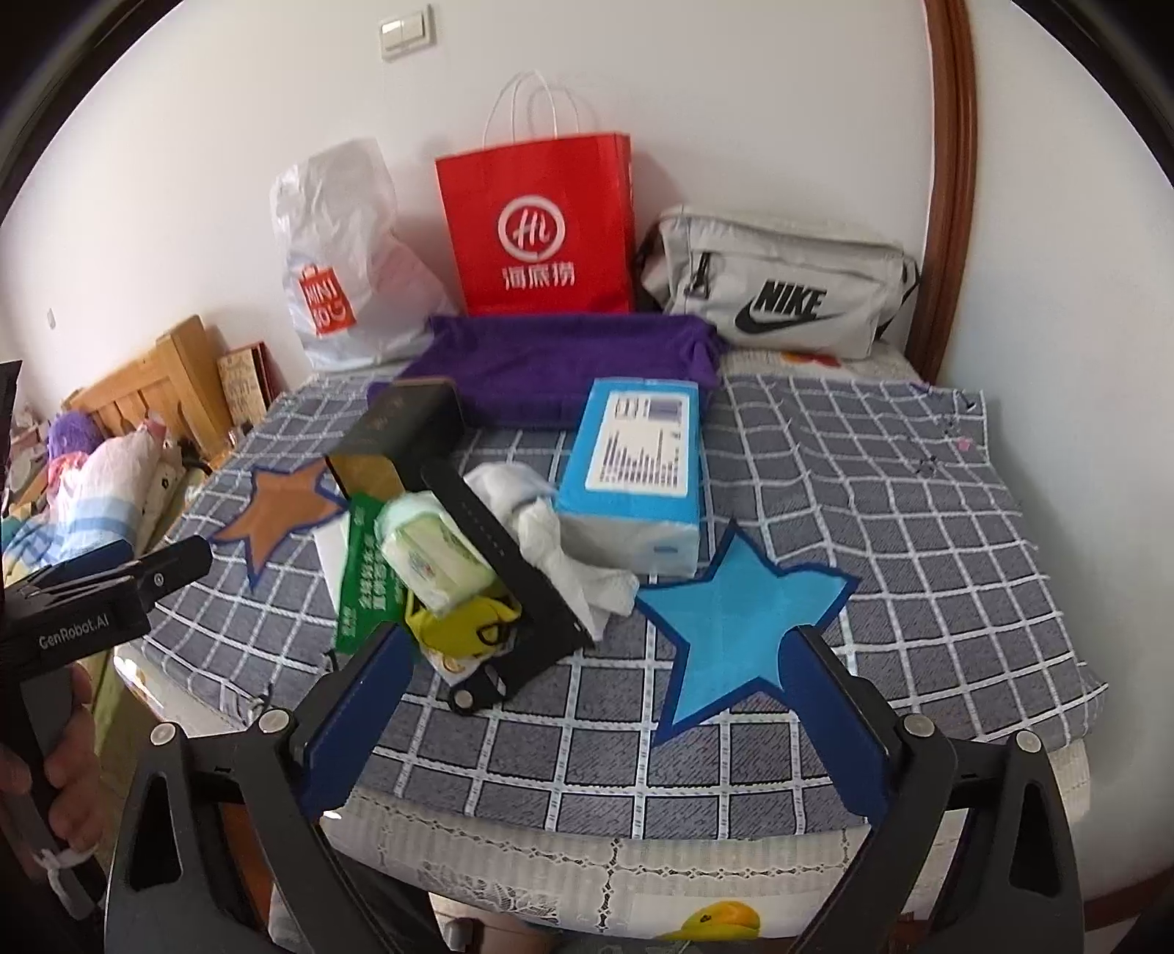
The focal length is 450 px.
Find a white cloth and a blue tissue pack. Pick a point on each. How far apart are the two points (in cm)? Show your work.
White cloth: at (511, 492), depth: about 28.3 cm
Blue tissue pack: at (629, 492), depth: about 27.8 cm
Gap in the image plane: about 7.4 cm
Depth gap = 28.3 - 27.8 = 0.5 cm
Total distance = sqrt(gap in the image plane^2 + depth gap^2) = sqrt(7.4^2 + 0.5^2) = 7.4 cm
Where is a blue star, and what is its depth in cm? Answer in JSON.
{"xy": [727, 621], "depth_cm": 26.5}
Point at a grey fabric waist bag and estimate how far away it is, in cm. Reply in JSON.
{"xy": [772, 282], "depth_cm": 47.2}
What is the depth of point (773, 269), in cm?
46.6
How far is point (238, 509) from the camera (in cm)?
37.7
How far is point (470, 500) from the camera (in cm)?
27.1
